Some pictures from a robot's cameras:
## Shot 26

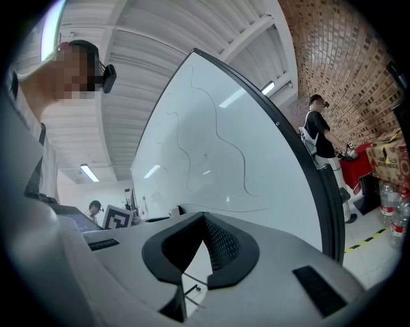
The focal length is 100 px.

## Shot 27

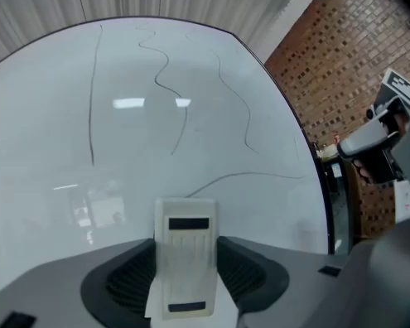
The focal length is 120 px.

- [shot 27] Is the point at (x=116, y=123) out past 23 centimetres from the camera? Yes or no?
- No
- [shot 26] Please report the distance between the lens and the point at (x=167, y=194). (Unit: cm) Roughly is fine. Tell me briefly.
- Maybe 36 centimetres.
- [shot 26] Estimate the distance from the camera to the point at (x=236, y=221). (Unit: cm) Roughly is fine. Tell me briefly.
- Approximately 8 centimetres.
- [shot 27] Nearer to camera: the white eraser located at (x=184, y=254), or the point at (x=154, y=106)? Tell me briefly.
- The white eraser located at (x=184, y=254) is nearer.
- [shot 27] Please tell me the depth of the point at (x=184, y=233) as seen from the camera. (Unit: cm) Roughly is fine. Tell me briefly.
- Approximately 8 centimetres.
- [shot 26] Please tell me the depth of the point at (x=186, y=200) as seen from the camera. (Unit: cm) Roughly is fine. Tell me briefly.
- The camera is 28 centimetres from the point at (x=186, y=200).
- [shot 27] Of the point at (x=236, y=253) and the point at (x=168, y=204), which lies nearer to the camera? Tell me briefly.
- The point at (x=236, y=253) is closest.
